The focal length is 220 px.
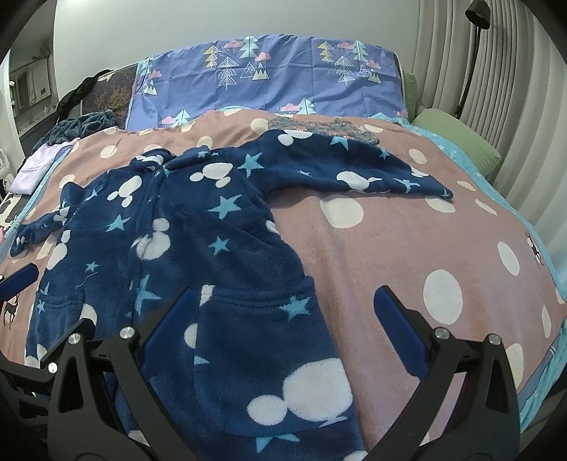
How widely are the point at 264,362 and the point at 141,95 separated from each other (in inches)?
50.18

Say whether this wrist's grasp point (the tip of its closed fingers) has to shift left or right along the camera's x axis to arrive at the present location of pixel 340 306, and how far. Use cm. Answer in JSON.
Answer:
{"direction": "right", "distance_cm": 5.5}

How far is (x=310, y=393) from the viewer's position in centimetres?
14.2

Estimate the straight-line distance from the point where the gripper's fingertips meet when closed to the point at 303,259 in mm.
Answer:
125

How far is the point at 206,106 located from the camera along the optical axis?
35.90 inches

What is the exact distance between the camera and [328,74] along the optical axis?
36.01 inches

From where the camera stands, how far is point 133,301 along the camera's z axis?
0.185 metres

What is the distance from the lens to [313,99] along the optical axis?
942 millimetres

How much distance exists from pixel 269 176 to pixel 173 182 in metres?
0.181

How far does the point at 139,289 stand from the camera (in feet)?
0.647

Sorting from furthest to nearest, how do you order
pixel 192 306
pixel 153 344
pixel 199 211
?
pixel 199 211, pixel 192 306, pixel 153 344

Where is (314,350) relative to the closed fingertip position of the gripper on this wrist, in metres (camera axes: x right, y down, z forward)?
(0.026, 0.076, 0.041)

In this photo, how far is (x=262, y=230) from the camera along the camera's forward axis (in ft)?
0.882

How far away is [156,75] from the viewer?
0.822 m

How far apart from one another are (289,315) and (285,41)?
3.993 feet

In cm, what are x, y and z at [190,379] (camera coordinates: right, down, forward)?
(-8.1, 13.5, 14.1)

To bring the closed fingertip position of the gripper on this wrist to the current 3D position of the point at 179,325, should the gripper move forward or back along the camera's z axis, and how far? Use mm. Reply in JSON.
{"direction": "back", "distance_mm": 42}

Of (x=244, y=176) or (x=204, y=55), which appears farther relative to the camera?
(x=204, y=55)

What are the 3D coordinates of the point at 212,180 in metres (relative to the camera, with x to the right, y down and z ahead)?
(-0.125, -0.077, 0.364)

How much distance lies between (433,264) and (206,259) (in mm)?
287

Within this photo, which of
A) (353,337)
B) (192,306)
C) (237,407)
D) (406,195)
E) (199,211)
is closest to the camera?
(192,306)

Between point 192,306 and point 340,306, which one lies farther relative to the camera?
point 340,306

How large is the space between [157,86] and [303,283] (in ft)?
4.047

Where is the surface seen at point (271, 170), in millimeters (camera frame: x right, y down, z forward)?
(-19, -88, 347)

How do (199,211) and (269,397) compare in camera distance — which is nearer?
(269,397)

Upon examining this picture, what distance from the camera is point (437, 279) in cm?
22.0

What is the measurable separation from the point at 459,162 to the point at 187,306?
2.983 ft
